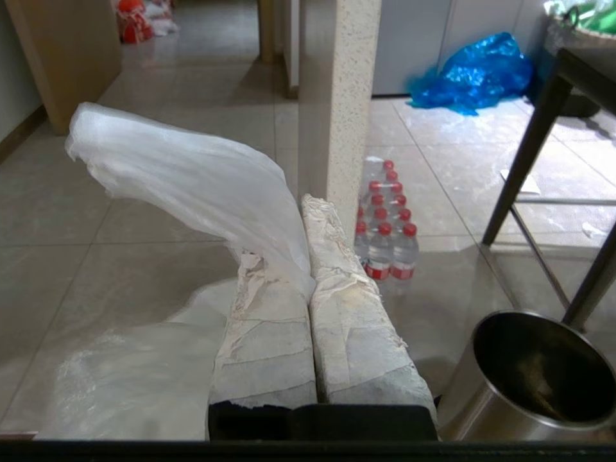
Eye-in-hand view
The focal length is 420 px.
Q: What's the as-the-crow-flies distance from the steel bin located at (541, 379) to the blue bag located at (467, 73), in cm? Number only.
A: 178.7
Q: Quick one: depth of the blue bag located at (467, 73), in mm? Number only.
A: 2046
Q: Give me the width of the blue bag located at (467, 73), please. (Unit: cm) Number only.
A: 31.7
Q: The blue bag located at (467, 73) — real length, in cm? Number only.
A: 63.1
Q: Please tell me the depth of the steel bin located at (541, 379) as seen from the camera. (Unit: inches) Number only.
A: 28.1
